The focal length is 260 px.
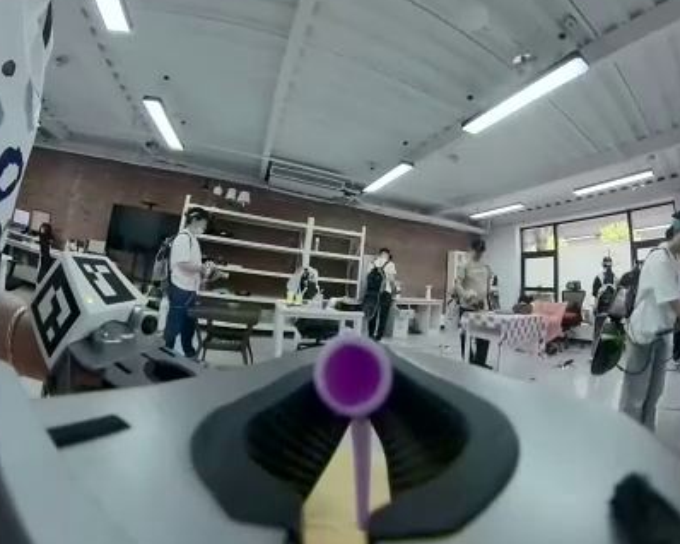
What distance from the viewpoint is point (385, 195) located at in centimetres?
525.6

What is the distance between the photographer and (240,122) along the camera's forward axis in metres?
3.083

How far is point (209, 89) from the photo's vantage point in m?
2.367

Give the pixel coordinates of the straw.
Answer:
(354,375)

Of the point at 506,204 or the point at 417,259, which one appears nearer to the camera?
the point at 506,204

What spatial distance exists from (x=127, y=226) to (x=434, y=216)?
230.54 inches

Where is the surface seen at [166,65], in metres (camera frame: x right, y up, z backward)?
(-1.919, 2.060, -1.920)

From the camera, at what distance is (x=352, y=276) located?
495.9 cm

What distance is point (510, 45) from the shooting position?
129.6cm

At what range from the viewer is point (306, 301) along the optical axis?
9.425ft

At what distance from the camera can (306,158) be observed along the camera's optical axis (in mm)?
4095

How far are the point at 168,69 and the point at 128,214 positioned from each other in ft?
9.453

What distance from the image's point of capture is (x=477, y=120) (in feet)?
6.115

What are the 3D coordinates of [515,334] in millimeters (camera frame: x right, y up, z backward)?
(1864, -746, -2477)

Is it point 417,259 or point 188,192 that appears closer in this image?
point 188,192

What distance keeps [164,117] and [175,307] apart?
6.923 feet

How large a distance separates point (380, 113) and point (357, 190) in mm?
2003

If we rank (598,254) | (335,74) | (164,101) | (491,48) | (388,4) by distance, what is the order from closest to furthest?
(388,4), (491,48), (335,74), (164,101), (598,254)
